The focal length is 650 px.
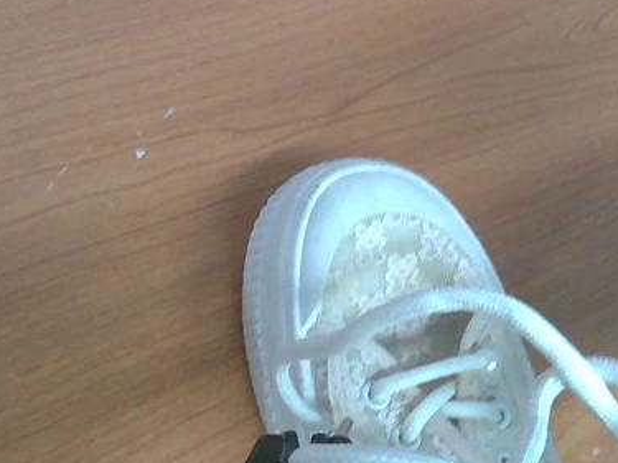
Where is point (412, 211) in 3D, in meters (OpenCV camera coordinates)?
(0.037, -0.007, 0.229)

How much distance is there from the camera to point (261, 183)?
0.274 meters

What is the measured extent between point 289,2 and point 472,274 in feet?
0.569

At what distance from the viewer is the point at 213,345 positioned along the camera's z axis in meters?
0.239

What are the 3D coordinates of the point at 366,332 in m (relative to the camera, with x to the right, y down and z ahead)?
(0.017, 0.030, 0.195)

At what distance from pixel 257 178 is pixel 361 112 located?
66 millimetres

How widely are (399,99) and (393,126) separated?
0.017 meters

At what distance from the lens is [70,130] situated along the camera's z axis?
258mm

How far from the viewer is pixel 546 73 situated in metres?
0.358

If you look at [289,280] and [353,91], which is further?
[353,91]

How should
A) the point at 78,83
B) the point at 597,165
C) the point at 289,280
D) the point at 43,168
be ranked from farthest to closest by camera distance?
the point at 597,165, the point at 78,83, the point at 43,168, the point at 289,280

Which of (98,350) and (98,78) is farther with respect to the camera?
(98,78)

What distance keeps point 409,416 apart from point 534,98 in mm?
219

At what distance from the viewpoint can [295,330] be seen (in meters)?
0.205

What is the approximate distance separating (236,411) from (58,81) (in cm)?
15.3

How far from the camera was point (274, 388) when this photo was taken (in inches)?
8.29

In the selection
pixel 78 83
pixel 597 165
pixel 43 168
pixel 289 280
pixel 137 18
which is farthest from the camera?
pixel 597 165

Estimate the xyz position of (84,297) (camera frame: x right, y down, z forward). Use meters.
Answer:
(-0.081, 0.024, 0.233)

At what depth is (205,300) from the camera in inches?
9.66

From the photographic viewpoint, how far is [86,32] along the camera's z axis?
0.920ft

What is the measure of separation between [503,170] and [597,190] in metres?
0.055

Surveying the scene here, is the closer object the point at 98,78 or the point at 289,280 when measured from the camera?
the point at 289,280

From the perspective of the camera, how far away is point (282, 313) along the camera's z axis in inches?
8.27
